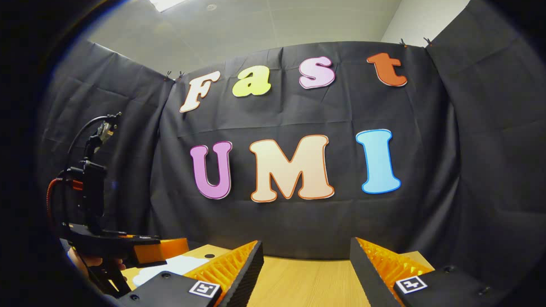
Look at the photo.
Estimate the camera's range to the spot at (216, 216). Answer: 0.840 metres
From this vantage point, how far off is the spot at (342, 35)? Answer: 2.107 metres
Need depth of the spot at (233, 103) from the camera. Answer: 1.022 metres
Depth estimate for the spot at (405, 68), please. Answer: 0.728 metres
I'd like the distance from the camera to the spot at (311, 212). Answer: 0.690 metres
